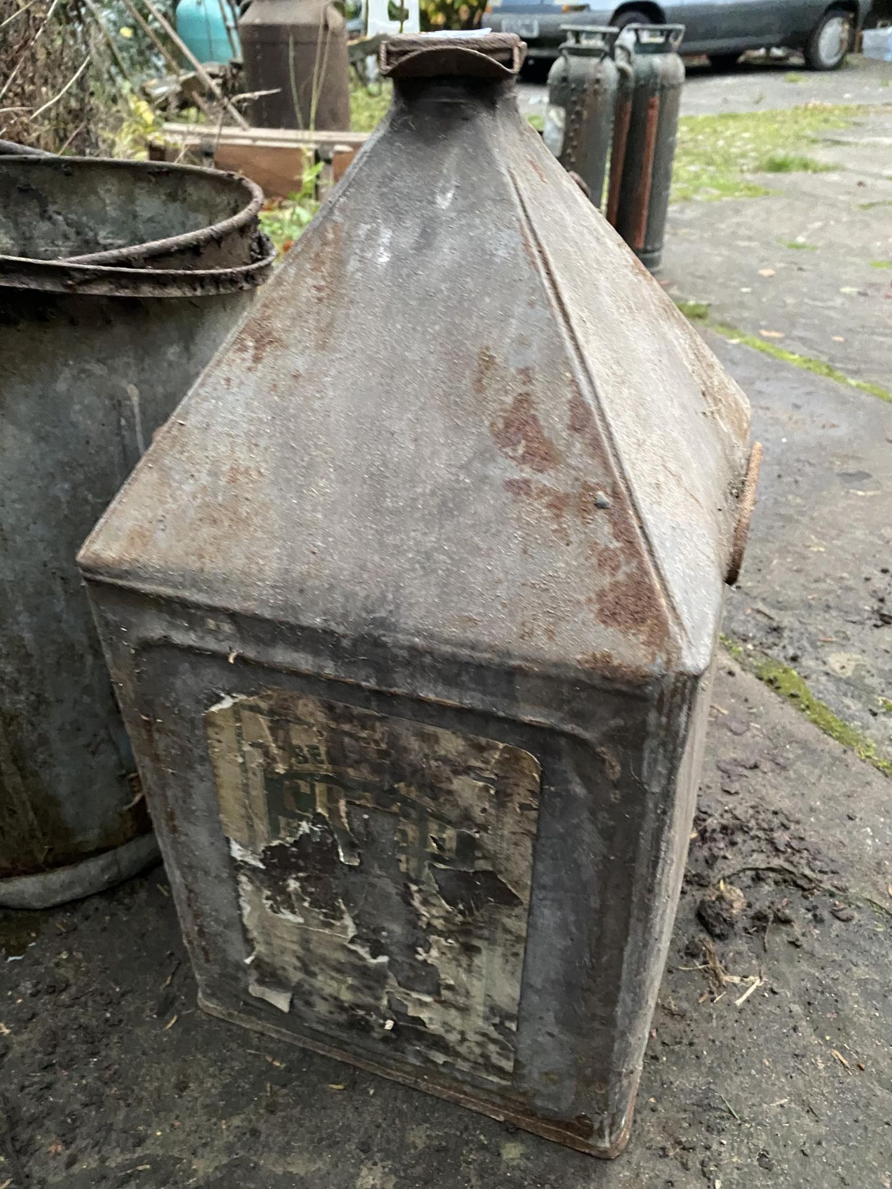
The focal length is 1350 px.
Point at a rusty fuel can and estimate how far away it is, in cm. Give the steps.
Location: (438, 617)
Edge pixels: (421, 1084), (454, 43)
Size in the image = sqrt((454 - 421)^2 + (1084 - 43)^2) = 1042 px
Physical size: about 45.9 cm
Distance from the camera = focal length * physical size / size in the image = 1350 * 45.9 / 1042 = 59.5 cm
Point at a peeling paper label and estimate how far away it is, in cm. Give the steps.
Location: (380, 875)
Edge pixels: (272, 690), (505, 1082)
Size in the image = sqrt((505 - 272)^2 + (1082 - 690)^2) = 456 px
Physical size: about 21.9 cm
Distance from the camera = focal length * physical size / size in the image = 1350 * 21.9 / 456 = 64.8 cm
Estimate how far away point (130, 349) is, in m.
0.698
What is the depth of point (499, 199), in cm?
58.9
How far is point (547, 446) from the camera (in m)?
0.560
